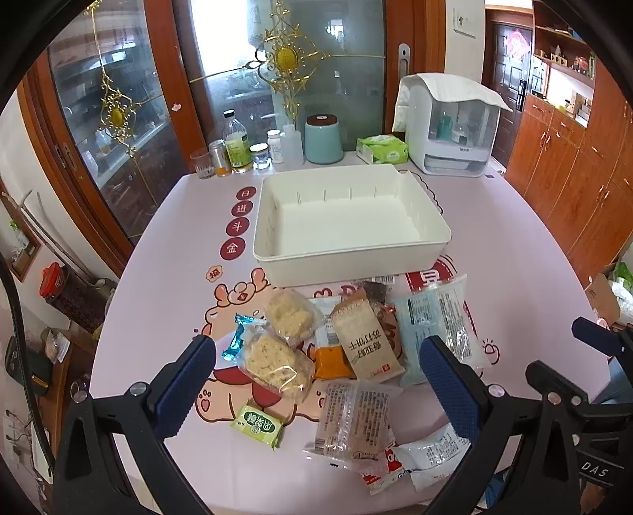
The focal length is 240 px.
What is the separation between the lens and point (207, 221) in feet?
1.349

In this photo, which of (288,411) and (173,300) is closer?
(288,411)

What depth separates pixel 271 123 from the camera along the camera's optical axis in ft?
1.899

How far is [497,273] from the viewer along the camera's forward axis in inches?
10.97

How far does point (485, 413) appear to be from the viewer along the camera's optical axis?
50 mm

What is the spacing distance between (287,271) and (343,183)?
0.214 meters

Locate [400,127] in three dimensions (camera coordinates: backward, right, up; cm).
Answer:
(-49.4, 20.7, 33.9)

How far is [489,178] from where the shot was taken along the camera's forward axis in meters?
0.409

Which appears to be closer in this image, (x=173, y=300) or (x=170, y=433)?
(x=170, y=433)

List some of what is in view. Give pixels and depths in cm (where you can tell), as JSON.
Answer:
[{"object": "tan cracker pack", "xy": [366, 343]}, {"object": "white covered appliance", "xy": [451, 127], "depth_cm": 42.1}, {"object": "teal canister", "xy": [323, 139], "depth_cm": 49.0}, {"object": "green tissue pack", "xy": [382, 149], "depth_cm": 47.1}, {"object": "large pale-blue bag", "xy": [437, 325]}, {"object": "clear wafer pack", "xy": [352, 420]}]

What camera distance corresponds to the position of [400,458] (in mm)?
174

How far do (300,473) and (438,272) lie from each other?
11.50 inches

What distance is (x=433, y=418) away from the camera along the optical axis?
195 millimetres

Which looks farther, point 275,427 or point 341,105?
point 341,105

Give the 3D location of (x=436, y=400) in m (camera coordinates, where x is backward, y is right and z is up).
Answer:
(-0.205, 0.127, -0.139)

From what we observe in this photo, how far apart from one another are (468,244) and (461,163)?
0.258m

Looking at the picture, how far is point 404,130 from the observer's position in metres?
0.497

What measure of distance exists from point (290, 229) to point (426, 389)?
28.6 centimetres
